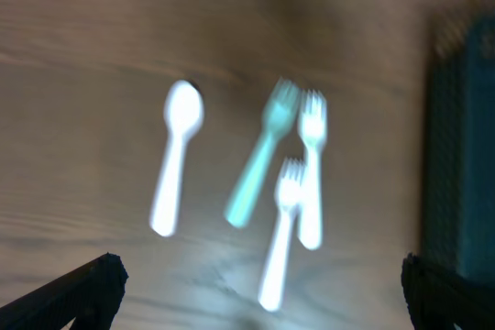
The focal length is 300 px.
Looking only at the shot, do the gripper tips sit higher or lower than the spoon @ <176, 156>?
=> lower
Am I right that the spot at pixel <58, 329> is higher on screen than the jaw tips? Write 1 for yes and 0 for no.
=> 0
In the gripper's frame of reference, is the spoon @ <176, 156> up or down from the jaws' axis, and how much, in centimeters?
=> down: 6
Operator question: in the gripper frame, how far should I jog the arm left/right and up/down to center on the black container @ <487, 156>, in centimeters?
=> right: 25 / down: 6
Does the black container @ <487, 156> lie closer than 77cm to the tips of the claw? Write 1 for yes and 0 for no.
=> 1
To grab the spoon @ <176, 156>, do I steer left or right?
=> left
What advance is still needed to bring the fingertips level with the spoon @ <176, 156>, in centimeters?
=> 22
